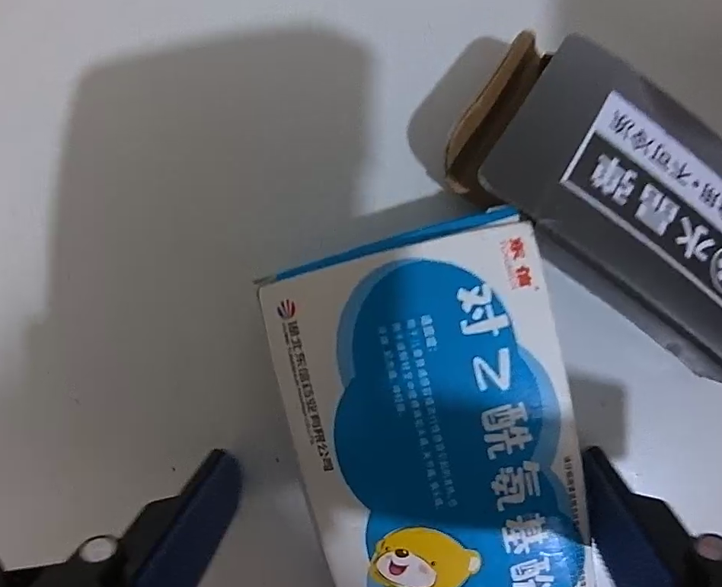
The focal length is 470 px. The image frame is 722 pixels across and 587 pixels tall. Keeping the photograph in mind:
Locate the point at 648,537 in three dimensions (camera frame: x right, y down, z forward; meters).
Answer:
(0.052, 0.044, 0.065)

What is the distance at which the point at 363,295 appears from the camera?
9.3 centimetres

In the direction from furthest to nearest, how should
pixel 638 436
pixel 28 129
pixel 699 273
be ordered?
1. pixel 28 129
2. pixel 638 436
3. pixel 699 273

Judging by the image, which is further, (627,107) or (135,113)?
(135,113)

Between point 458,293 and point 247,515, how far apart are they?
82 millimetres

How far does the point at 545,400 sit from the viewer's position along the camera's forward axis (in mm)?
87

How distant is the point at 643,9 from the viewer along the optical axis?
112 millimetres

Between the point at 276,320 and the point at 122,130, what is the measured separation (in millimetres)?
83

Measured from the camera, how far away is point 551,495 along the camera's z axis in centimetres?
8.7

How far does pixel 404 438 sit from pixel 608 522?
0.158 feet

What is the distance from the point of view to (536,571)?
0.086m

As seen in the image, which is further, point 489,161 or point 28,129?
point 28,129

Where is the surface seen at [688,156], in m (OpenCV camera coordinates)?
(0.073, -0.033, 0.084)

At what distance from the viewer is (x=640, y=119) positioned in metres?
0.086

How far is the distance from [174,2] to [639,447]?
0.198 m

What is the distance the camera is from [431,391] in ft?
0.295

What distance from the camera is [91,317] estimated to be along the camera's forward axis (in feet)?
0.399

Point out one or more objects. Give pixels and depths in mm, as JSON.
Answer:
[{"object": "dark grey carton", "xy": [661, 210], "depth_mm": 85}, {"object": "round white table", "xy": [181, 157], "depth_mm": 121}, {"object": "blue-and-white medicine box", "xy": [432, 461], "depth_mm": 89}]
